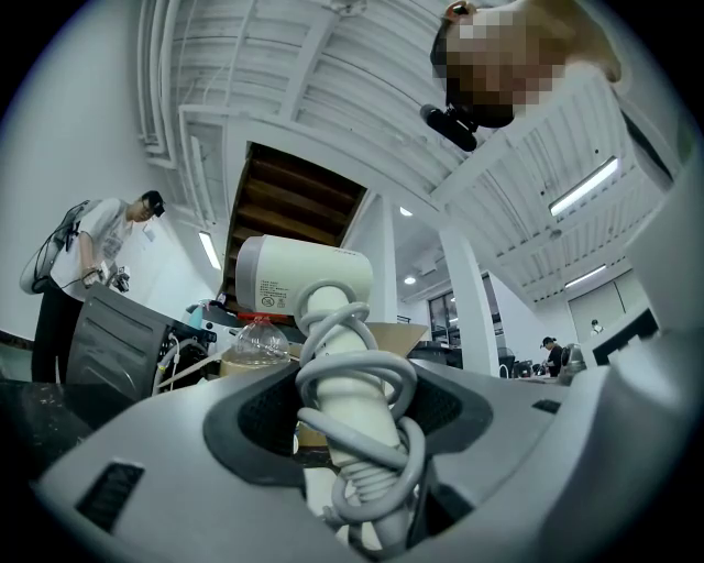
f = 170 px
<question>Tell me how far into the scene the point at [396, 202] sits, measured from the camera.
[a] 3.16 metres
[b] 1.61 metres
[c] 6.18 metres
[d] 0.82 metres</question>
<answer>b</answer>
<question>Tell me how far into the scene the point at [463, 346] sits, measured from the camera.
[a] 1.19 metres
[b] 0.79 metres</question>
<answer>a</answer>
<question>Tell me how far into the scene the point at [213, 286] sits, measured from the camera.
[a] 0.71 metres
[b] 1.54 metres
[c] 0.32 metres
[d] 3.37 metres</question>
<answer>d</answer>
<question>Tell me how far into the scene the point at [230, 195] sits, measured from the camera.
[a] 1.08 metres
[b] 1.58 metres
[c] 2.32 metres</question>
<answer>b</answer>
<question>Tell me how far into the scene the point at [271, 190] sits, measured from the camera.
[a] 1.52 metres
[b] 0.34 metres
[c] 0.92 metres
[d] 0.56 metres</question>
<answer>a</answer>
